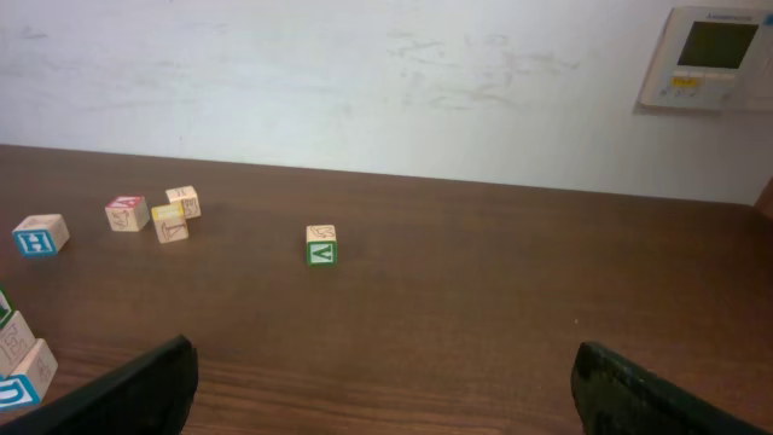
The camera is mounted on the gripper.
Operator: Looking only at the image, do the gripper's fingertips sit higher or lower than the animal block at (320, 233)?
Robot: Lower
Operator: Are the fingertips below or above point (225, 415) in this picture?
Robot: Above
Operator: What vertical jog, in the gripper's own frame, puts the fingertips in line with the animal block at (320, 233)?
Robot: Down 11.2 cm
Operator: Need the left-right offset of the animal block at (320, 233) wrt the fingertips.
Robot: Left 6.6 cm
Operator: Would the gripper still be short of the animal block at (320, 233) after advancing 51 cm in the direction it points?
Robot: Nope
